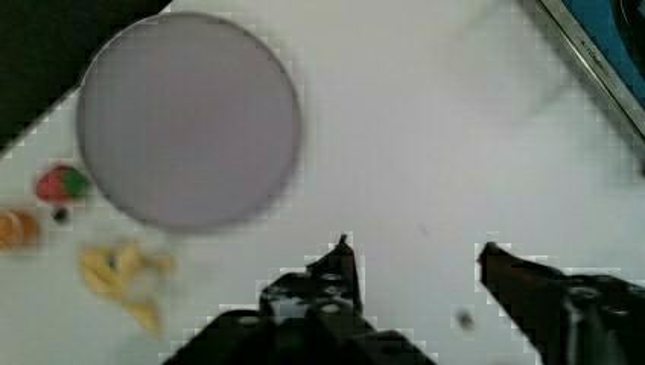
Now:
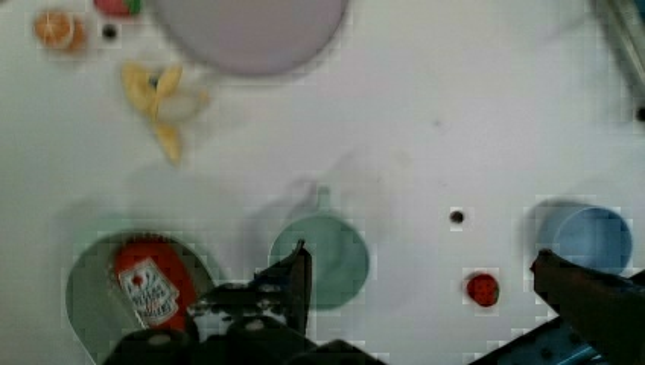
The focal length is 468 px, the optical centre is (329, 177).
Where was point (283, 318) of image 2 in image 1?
on the gripper
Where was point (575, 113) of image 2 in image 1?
out of view
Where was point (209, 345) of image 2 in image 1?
on the gripper
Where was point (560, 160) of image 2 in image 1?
out of view
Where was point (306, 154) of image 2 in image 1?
out of view
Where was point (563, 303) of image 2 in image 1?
on the gripper
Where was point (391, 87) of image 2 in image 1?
out of view
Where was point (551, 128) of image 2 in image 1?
out of view
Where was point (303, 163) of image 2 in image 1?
out of view
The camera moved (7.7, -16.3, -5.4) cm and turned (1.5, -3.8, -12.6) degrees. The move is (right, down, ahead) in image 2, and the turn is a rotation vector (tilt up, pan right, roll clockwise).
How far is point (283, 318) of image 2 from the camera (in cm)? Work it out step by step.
Match in image 1: it moves with the camera, so can't triangulate
Depth ~ 10.9 cm
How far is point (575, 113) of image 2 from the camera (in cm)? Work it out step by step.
Match in image 1: out of view, so can't triangulate
Depth ~ 54.2 cm
